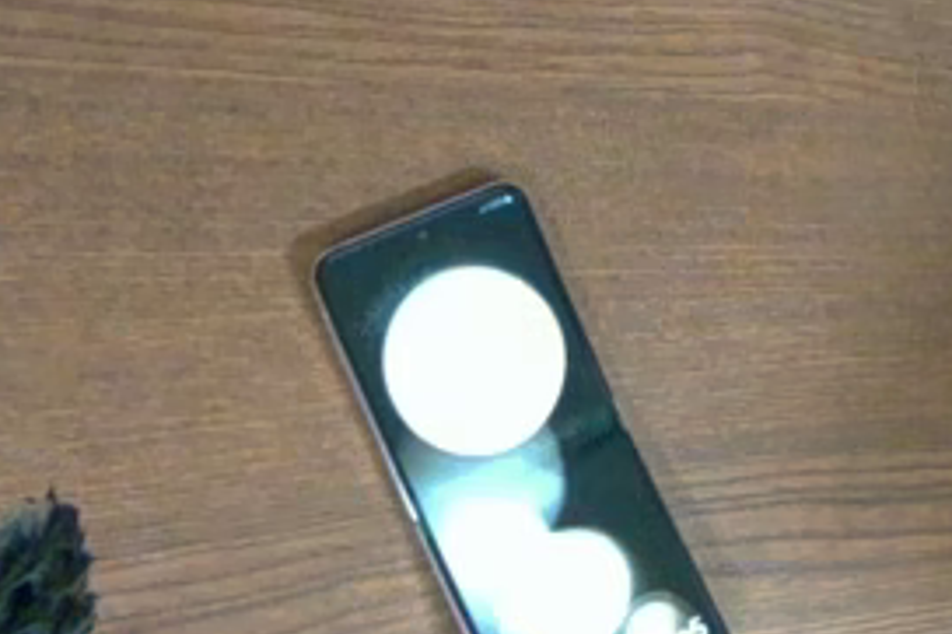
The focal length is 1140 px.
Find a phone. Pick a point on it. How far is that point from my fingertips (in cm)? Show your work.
Where the fingertips would meet: at (624, 587), depth ≈ 9.5 cm
Phone: at (582, 604), depth ≈ 33.6 cm
Ahead = object depth - fingertip depth = 33.6 - 9.5 = 24.1 cm
Right of the fingertips ≈ -1.5 cm
Down from the fingertips ≈ 9.0 cm
Total distance = sqrt(ahead^2 + right^2 + down^2) = sqrt(24.1^2 + (-1.5)^2 + 9.0^2) = 25.8 cm
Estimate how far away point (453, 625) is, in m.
0.333
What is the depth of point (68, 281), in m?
0.313
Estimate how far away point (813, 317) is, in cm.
40.0
